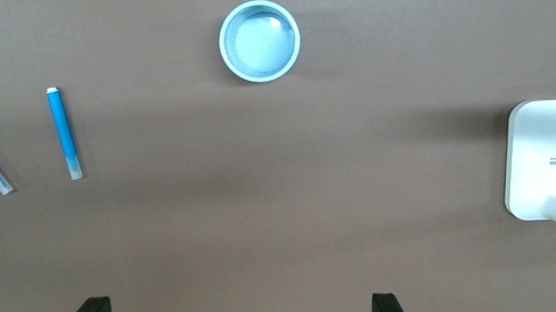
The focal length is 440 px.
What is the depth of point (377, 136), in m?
0.612
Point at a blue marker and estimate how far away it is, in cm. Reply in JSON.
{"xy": [52, 93], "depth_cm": 60.2}
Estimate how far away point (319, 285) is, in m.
0.667
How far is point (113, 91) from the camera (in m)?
0.609
